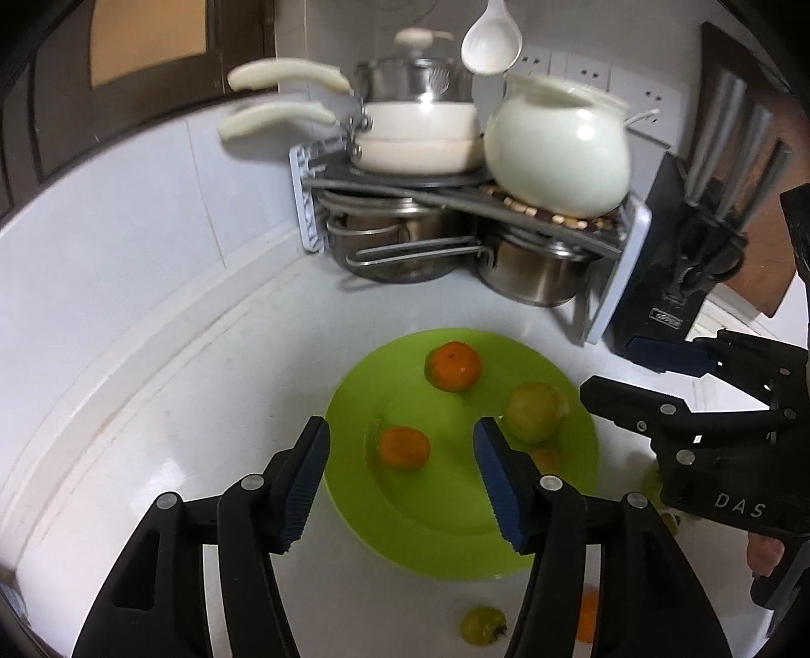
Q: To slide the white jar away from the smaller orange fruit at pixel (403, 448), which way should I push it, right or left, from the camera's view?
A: Right
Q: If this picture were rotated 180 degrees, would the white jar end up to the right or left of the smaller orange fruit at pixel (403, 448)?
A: Left
